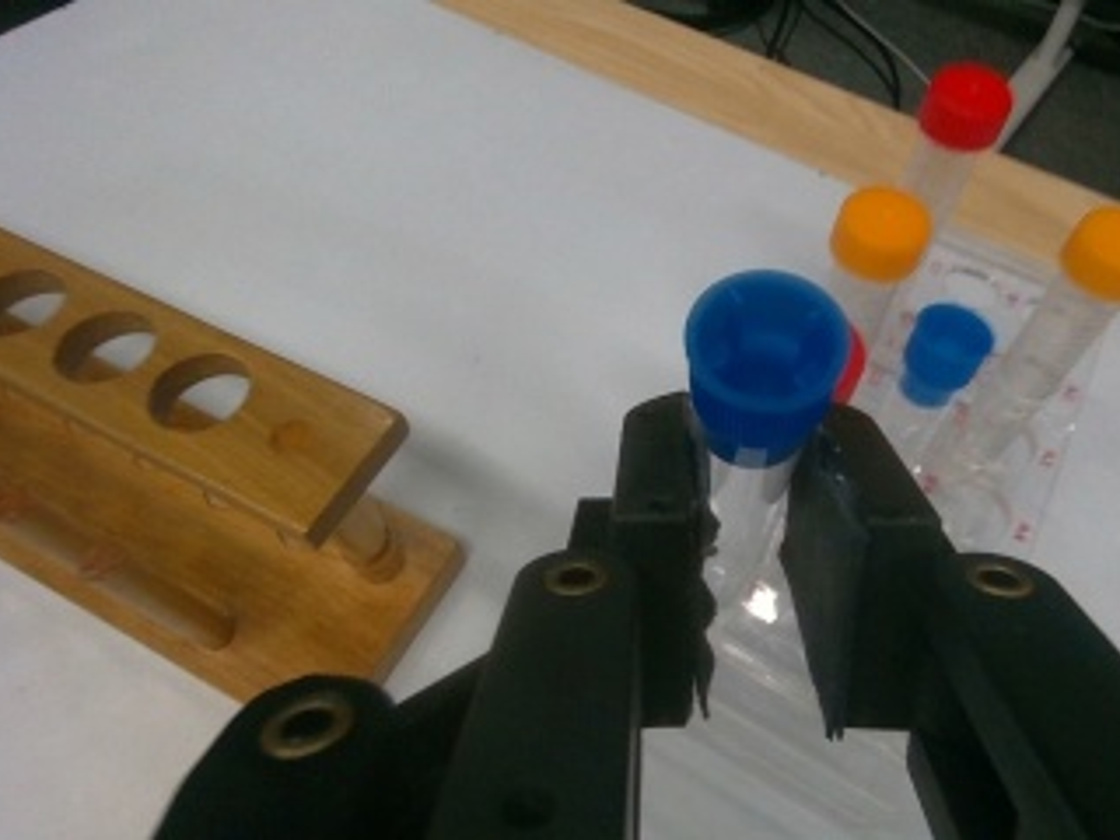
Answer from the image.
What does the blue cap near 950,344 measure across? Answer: 15 mm
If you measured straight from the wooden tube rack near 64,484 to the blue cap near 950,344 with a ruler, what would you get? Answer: 265 mm
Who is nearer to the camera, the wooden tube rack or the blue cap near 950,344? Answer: the blue cap
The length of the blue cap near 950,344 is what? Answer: 22 mm
